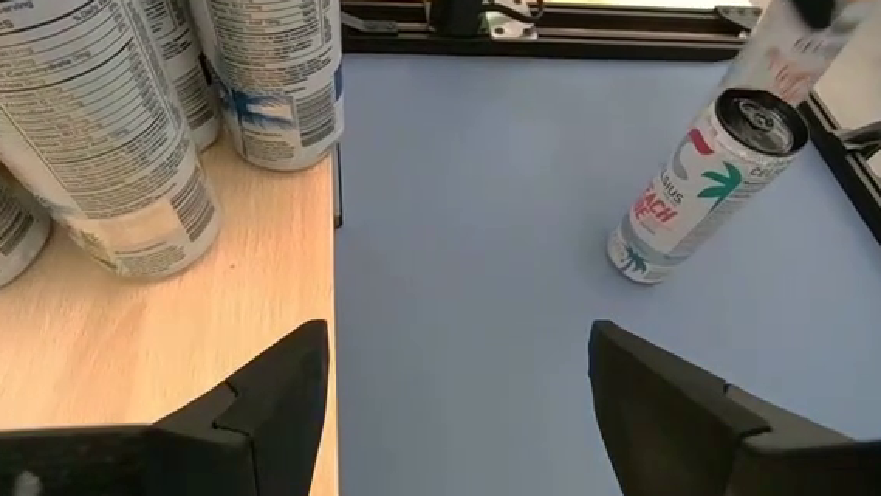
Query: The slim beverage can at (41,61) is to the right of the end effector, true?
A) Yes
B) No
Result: B
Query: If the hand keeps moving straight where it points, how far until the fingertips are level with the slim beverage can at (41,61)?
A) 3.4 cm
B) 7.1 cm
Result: A
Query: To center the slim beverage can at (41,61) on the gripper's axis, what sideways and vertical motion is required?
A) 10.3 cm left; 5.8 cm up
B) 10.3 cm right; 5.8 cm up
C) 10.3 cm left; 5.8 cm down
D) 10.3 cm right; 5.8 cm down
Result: A
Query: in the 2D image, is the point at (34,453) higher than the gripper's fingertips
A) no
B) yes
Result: A
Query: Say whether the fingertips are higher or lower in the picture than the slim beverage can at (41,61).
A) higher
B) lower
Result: B
